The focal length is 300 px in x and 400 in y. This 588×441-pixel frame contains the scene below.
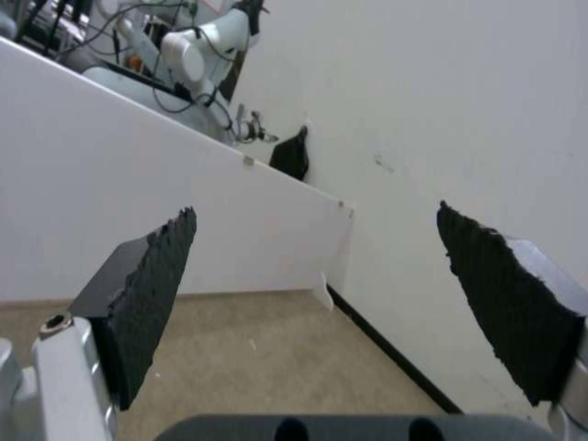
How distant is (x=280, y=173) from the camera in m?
1.118

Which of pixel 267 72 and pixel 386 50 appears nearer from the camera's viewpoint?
pixel 386 50

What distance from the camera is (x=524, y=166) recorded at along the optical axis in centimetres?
129.0

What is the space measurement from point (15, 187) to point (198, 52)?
1.949ft

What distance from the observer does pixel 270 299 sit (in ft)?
4.342

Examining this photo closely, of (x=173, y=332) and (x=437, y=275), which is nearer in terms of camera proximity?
(x=173, y=332)

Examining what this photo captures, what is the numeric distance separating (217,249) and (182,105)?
48.2cm

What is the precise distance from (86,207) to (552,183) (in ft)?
5.388

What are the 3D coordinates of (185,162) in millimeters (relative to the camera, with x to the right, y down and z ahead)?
(-302, -121, 815)

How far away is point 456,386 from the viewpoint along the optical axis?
1.332 metres

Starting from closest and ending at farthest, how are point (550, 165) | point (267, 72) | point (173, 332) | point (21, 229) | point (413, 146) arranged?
point (21, 229) < point (173, 332) < point (550, 165) < point (413, 146) < point (267, 72)

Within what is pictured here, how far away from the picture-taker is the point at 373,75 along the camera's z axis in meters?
1.705

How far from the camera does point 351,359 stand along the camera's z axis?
1278 millimetres

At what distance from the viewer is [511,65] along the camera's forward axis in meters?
1.337

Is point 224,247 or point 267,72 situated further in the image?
point 267,72

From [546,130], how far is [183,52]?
57.09 inches

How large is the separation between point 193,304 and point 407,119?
1.263m

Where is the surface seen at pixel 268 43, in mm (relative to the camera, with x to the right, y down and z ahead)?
(-200, -977, 2188)

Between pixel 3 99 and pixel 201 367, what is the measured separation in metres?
0.596

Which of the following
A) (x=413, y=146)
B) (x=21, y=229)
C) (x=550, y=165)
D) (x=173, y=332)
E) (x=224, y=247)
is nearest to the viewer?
(x=21, y=229)

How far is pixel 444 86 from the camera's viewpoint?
149.2 cm

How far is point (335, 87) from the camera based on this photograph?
184.0 cm

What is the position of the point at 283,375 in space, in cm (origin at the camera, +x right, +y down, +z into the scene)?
(-4.0, 37.3, 95.9)
